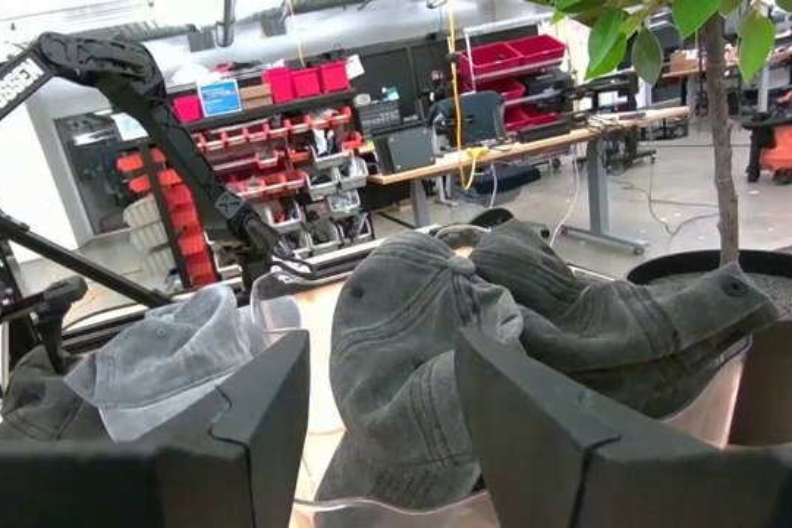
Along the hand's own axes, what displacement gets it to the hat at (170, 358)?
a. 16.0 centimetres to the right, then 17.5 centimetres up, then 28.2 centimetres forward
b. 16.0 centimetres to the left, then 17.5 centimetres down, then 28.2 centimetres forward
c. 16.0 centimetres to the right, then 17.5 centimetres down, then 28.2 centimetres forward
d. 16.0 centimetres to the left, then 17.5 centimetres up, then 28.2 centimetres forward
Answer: b. 16.0 centimetres to the left, then 17.5 centimetres down, then 28.2 centimetres forward
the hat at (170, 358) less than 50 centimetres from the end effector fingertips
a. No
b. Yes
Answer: b. Yes
